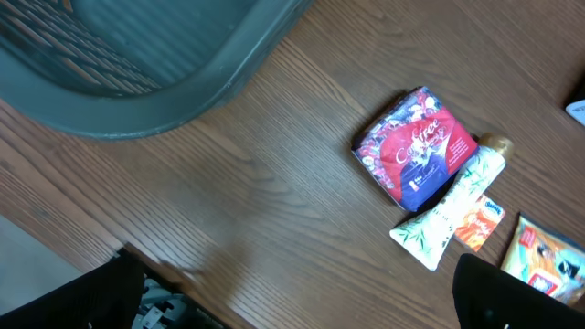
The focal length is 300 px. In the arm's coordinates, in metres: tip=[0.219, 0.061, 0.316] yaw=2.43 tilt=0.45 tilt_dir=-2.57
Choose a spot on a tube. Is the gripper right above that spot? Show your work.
Tube: at (423, 234)
Spot straight below the gripper: (262, 183)
Gap right in the picture: about 0.218 m
Gap up in the picture: about -0.066 m
Picture right, in the arm's axes = (cos(yaw), sin(yaw)) = (cos(2.43), sin(2.43)) = (-0.757, 0.653)
Picture up, in the arm's axes = (-sin(yaw), cos(yaw)) = (-0.653, -0.757)
Move = gap right * picture right + gap up * picture up = 0.218 * (-0.757, 0.653) + (-0.066) * (-0.653, -0.757) = (-0.122, 0.192) m
Target = tip + move = (0.219, 0.061) + (-0.122, 0.192) = (0.097, 0.253) m
Length of the move = sqrt((-0.122)^2 + 0.192^2) = 0.227 m
Lined up (within 0.02 m)? 0.227 >= 0.02, so no
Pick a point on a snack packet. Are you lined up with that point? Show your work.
Snack packet: at (486, 214)
Spot straight below the gripper: (262, 183)
Gap right in the picture: about 0.322 m
Gap up in the picture: about -0.043 m
Picture right, in the arm's axes = (cos(yaw), sin(yaw)) = (cos(2.43), sin(2.43)) = (-0.757, 0.653)
Picture up, in the arm's axes = (-sin(yaw), cos(yaw)) = (-0.653, -0.757)
Move = gap right * picture right + gap up * picture up = 0.322 * (-0.757, 0.653) + (-0.043) * (-0.653, -0.757) = (-0.216, 0.243) m
Target = tip + move = (0.219, 0.061) + (-0.216, 0.243) = (0.003, 0.304) m
Length of the move = sqrt((-0.216)^2 + 0.243^2) = 0.325 m
Lined up (within 0.02 m)? 0.325 >= 0.02, so no
